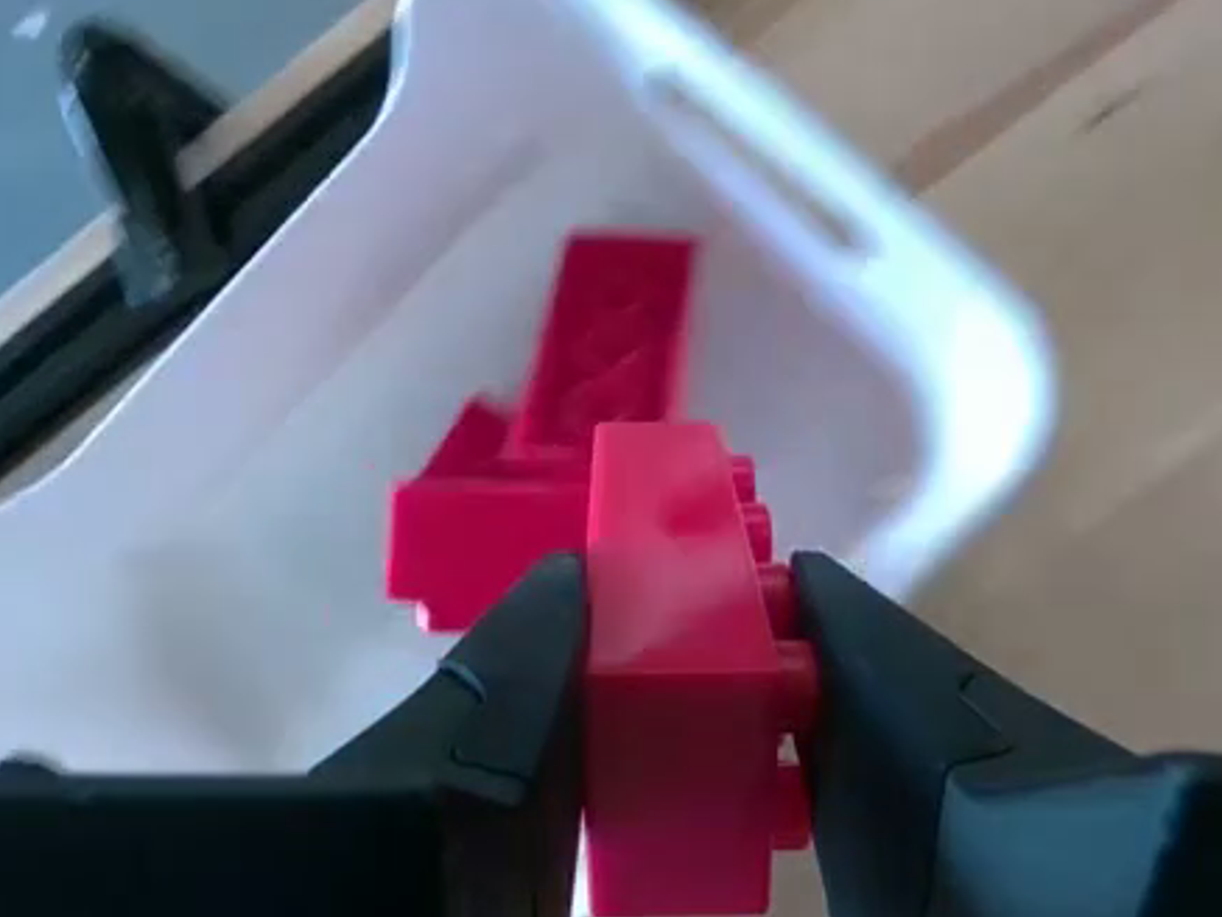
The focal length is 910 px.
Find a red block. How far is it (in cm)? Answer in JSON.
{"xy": [700, 691], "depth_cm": 8.0}
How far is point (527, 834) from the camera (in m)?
0.063
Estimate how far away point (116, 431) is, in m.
0.195
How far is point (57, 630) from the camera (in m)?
0.210
